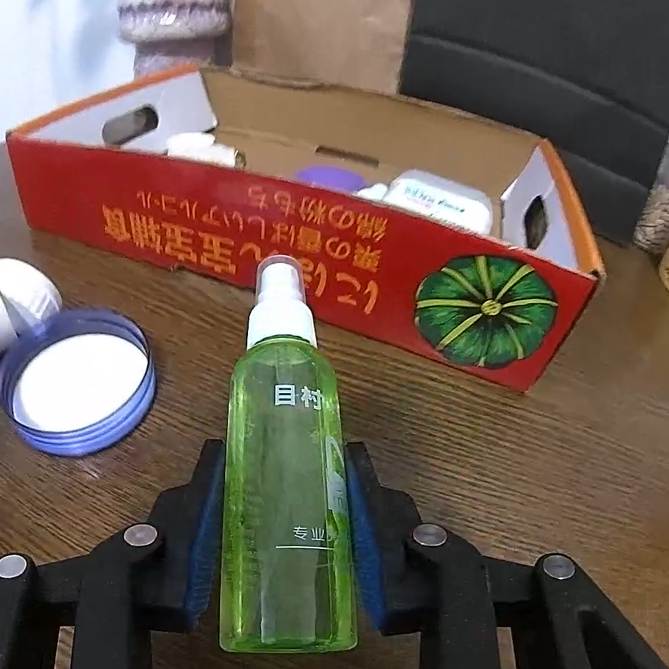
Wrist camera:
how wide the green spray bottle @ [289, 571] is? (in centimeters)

2.9cm

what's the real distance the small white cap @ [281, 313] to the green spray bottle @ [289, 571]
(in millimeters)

78mm

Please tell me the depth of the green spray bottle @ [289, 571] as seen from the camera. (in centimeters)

8.3cm

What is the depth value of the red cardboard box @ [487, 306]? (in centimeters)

16.2cm

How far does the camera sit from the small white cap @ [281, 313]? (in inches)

5.4in

